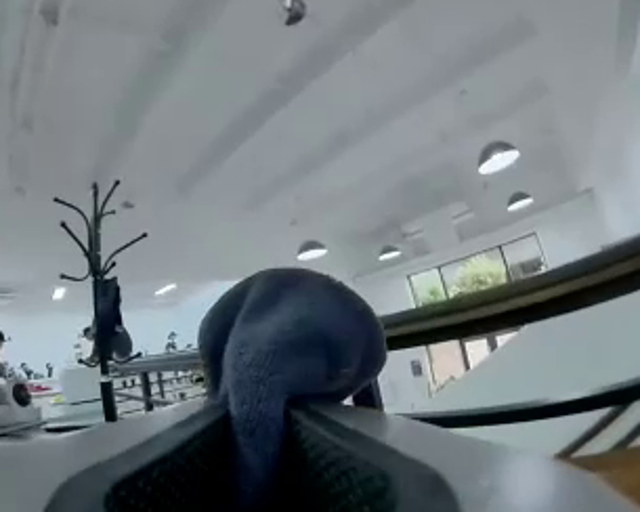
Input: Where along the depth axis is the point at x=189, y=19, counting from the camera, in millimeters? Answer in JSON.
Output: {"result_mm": 2465}
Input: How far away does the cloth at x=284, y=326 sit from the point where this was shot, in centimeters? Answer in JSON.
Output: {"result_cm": 10.6}
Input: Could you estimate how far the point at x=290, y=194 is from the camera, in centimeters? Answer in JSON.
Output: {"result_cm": 587.8}
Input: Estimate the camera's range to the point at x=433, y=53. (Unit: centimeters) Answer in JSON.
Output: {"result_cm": 377.0}
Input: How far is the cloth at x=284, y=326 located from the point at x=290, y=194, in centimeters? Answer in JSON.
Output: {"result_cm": 591.6}
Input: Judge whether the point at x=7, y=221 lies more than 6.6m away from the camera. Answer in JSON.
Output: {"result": false}
